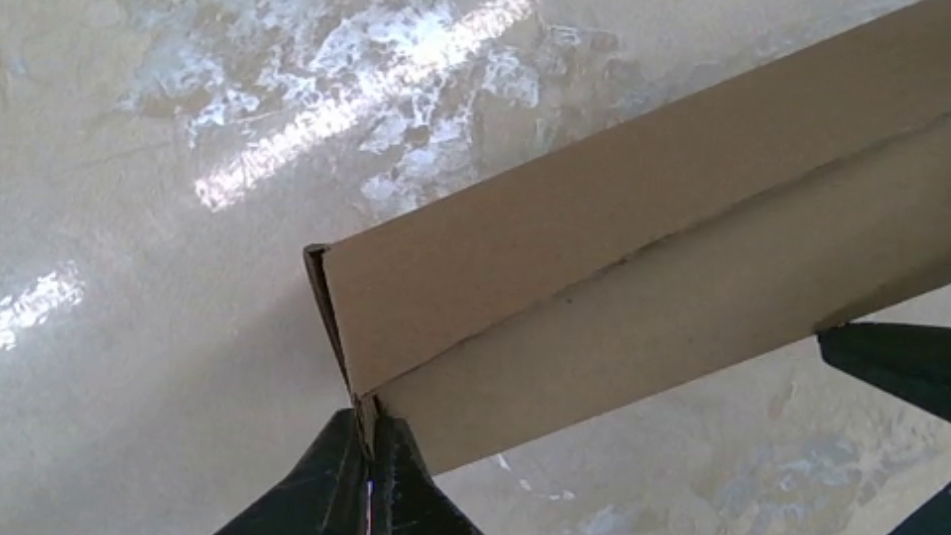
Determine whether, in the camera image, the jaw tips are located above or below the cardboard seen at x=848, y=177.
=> The jaw tips appear below the cardboard seen at x=848, y=177 in the camera image.
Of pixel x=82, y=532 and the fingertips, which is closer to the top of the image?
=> The fingertips are closer to the top edge than pixel x=82, y=532.
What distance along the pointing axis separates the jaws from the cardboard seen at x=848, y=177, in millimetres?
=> Around 30 millimetres to go.
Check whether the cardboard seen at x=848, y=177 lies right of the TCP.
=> Yes.
